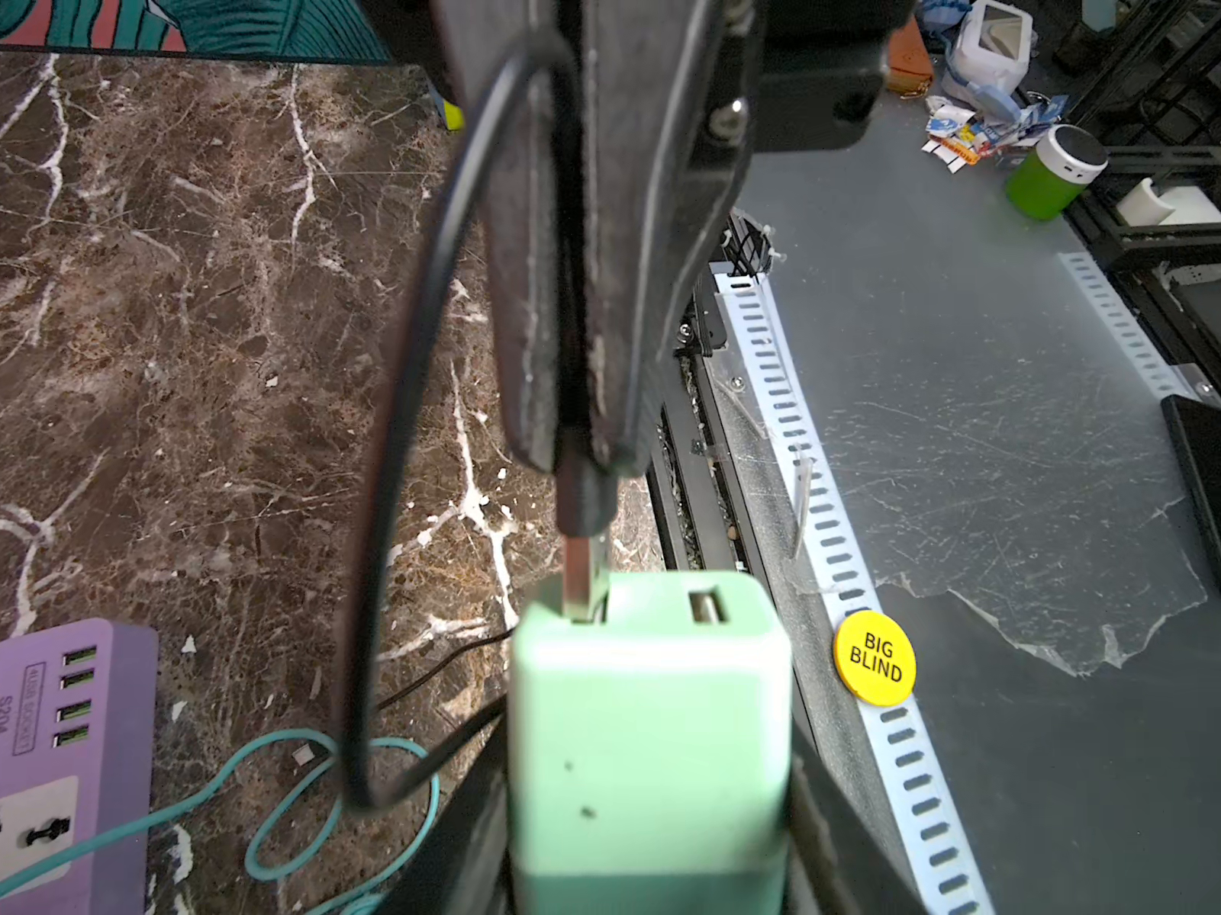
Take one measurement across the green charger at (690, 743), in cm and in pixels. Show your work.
True size ≈ 3.9 cm
Edges: (508, 743), (790, 743)
Apparent size = 790 − 508 = 282 px
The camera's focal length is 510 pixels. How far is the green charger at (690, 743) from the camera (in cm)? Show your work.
Depth = focal length × true size / apparent size = 510 × 3.9 / 282 = 7.1 cm
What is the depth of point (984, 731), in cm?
31.0
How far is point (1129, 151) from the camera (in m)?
0.606
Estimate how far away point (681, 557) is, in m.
0.324
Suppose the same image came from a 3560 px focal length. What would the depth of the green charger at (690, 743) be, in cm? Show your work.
Depth = focal length × true size / apparent size = 3560 × 3.9 / 282 = 49.2 cm
